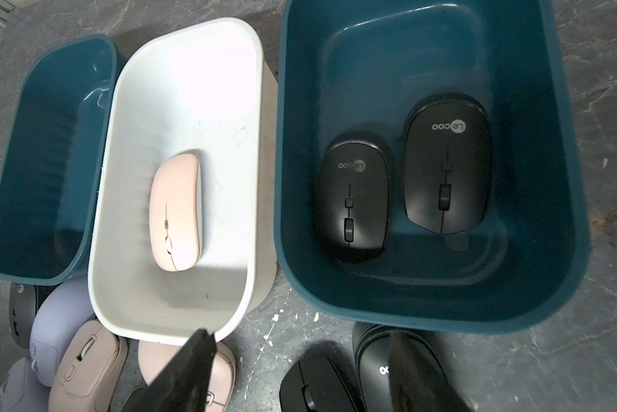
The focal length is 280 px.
- I'd like the real length of the black mouse at (447, 172), please.
A: 174 mm
B: 93 mm
- B
